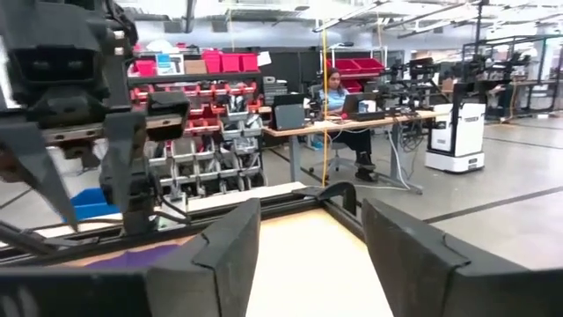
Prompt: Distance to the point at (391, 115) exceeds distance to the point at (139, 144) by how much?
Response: About 7.6 feet further away.

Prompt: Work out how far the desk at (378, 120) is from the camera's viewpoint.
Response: 8.1 feet from the camera.

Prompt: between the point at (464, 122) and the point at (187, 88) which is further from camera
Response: The point at (464, 122) sits farther back.

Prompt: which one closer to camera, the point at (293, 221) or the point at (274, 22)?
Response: That's the point at (293, 221).

